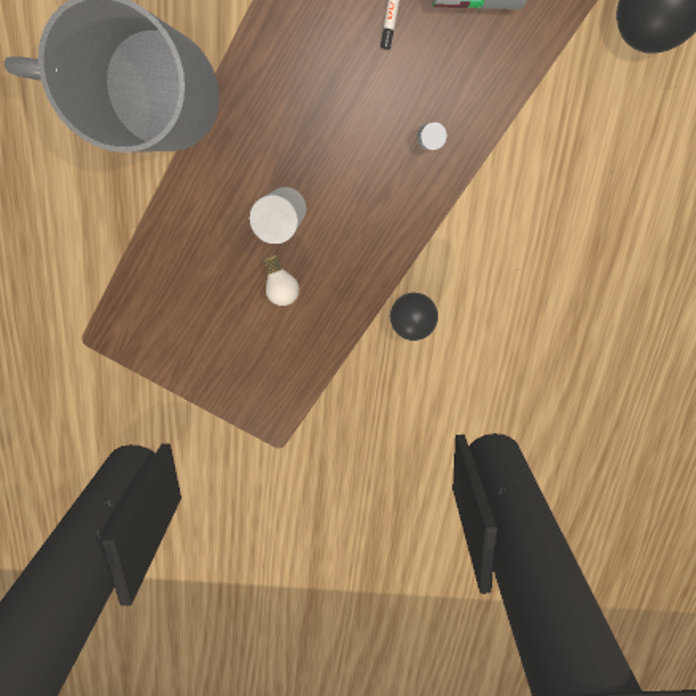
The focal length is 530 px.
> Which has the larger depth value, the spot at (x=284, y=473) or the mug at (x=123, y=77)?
spot at (x=284, y=473)
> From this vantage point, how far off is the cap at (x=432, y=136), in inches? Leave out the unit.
14.8
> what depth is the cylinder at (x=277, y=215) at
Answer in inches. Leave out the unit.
13.8
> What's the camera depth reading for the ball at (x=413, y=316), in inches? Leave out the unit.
16.2
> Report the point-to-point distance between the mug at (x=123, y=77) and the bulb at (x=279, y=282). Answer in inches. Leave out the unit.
7.1
